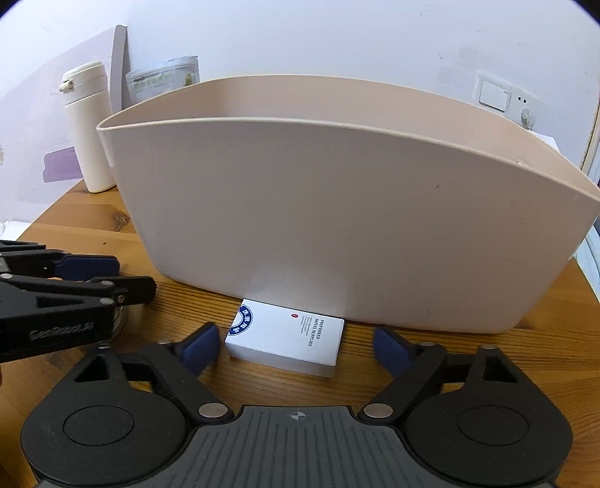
[request] What's the depth of the surface at <170, 329> in this frame?
a) 9.0 cm b) 16.0 cm
[reply] b
[request] How much farther from the camera is the surface at <518, 145> than the surface at <408, 199>?
a) 15.5 cm b) 8.0 cm
[reply] b
[request] Now determine: the surface at <329, 161> or the surface at <334, 333>, which is farther from the camera?
a) the surface at <329, 161> b) the surface at <334, 333>
[reply] b
[request] Distance of the surface at <150, 435> from the lens?
a) 0.9 cm b) 2.0 cm c) 9.6 cm d) 4.4 cm
[reply] d
[request] How much distance separates the camera from the surface at <469, 234>?
a) 9.5 cm b) 5.6 cm c) 16.0 cm d) 3.3 cm
[reply] a
[request] what is distance between the surface at <469, 234> and the surface at <408, 199>
a) 24.7 cm b) 6.2 cm c) 12.4 cm d) 3.1 cm
[reply] d
[request] Distance of the surface at <329, 161> relative to the surface at <170, 329>?
a) 13.8 cm b) 22.3 cm c) 5.3 cm d) 8.6 cm
[reply] a
[request] How far is the surface at <150, 435> to the surface at <334, 333>?
a) 11.3 cm b) 6.1 cm
[reply] a
